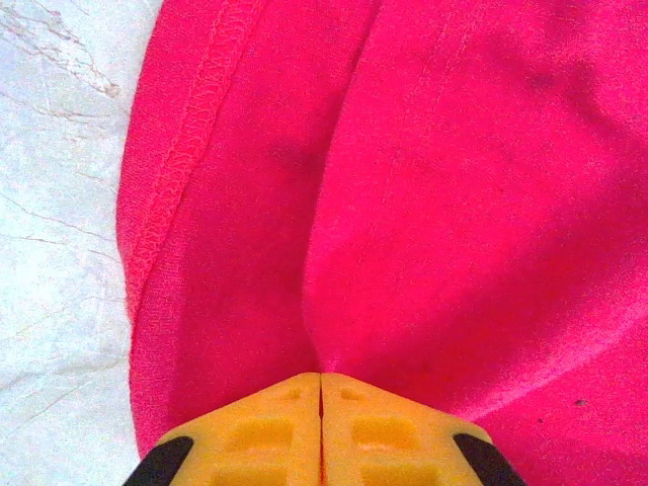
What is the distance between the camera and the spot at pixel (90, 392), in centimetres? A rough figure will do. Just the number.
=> 12
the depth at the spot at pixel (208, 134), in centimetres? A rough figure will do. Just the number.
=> 9
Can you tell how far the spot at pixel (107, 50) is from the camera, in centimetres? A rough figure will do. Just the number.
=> 10
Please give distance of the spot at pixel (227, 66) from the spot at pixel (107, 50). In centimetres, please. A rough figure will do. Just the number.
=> 3
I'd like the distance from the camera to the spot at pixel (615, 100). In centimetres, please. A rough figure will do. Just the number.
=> 9
